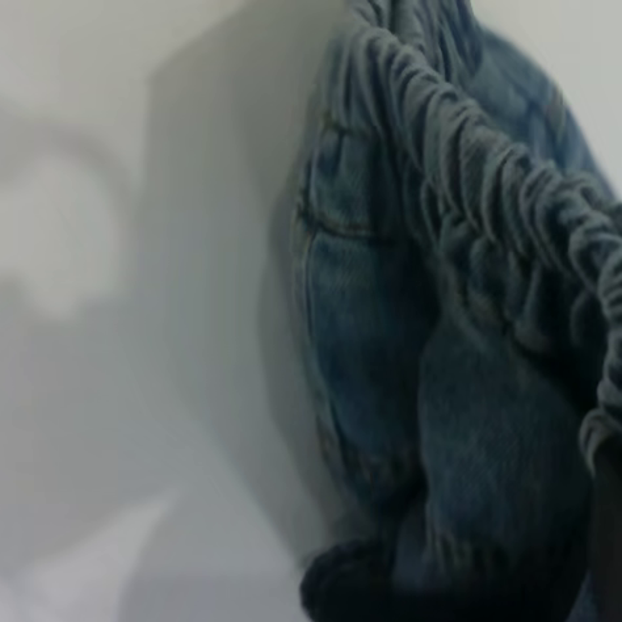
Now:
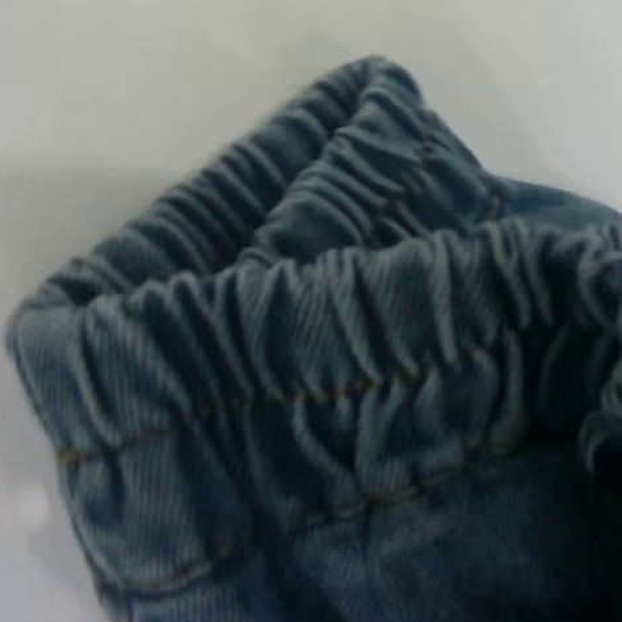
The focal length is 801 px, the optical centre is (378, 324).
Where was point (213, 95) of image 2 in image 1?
out of view
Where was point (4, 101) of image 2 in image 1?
out of view
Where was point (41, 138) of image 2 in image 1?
out of view
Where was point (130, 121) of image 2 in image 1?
out of view
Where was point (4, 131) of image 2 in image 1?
out of view
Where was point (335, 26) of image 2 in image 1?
out of view
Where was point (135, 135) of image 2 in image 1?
out of view
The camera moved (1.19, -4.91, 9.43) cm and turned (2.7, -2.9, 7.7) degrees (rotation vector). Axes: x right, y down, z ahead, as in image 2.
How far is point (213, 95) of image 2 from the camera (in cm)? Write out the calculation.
In image 1: out of view, so can't triangulate
Depth ≈ 15.5 cm
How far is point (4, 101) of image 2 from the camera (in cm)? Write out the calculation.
In image 1: out of view, so can't triangulate
Depth ≈ 13.4 cm
